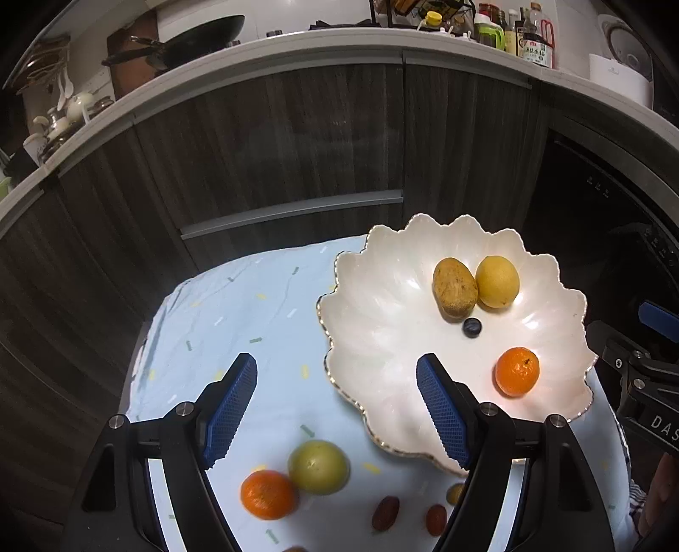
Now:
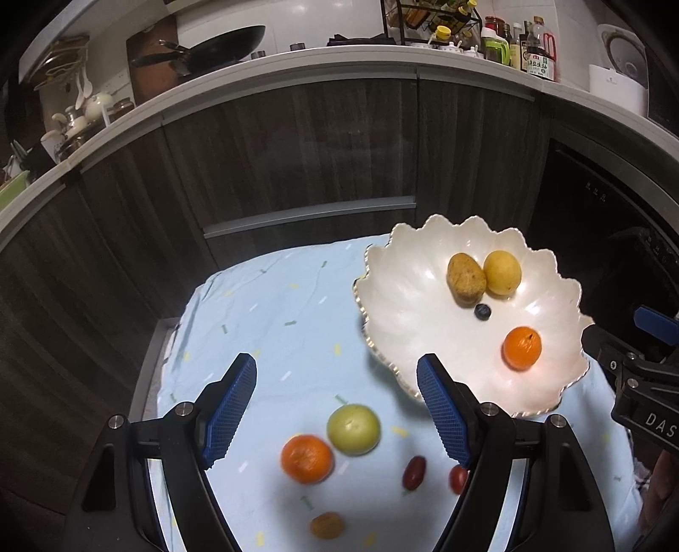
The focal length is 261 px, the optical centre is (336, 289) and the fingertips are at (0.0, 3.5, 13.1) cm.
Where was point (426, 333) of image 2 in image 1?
[406, 354]
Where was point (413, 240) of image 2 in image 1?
[394, 243]
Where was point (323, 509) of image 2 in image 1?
[288, 543]
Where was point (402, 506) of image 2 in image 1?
[373, 543]
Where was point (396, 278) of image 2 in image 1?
[373, 289]
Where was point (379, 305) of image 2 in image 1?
[351, 322]
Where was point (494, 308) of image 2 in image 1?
[486, 323]
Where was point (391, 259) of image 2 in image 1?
[368, 266]
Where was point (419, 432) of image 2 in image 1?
[391, 470]
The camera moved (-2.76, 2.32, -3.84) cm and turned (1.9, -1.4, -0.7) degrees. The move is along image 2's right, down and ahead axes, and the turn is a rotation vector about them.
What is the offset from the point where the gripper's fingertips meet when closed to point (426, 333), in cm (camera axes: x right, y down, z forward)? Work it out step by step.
Match in image 1: (406, 354)
Lens distortion: small
With the camera's turn undone = (406, 354) rotated by (-1.9, 1.4, 0.7) degrees = (413, 365)
Shift in y = 365 - 333 = 32 px
Pixels from centre = 365 - 289 = 76 px
Depth = (focal length · move down - pixels from centre · move ahead) / shift = (261 · 2.32 - 76 · (-3.84)) / 32 = (605.52 - (-291.84)) / 32 = 897.36 / 32 = 28.0 cm
Right of the camera ≈ 10.2 cm
Down from the camera ≈ 5.0 cm
Offset = (right, down, depth) - fingertips = (10.2, 5.0, 28.0) - (0.0, 3.5, 13.1) = (10.2, 1.5, 14.9) cm
Would the fingertips close on that exact spot? no
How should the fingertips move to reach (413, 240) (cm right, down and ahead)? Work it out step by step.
Match in image 1: (394, 243)
Lens distortion: too large to triangulate
Depth ≈ 33.3 cm
Right of the camera ≈ 10.3 cm
Down from the camera ≈ -6.6 cm
Offset = (right, down, depth) - fingertips = (10.3, -6.6, 33.3) - (0.0, 3.5, 13.1) = (10.3, -10.1, 20.2) cm
Would the fingertips close on that exact spot? no
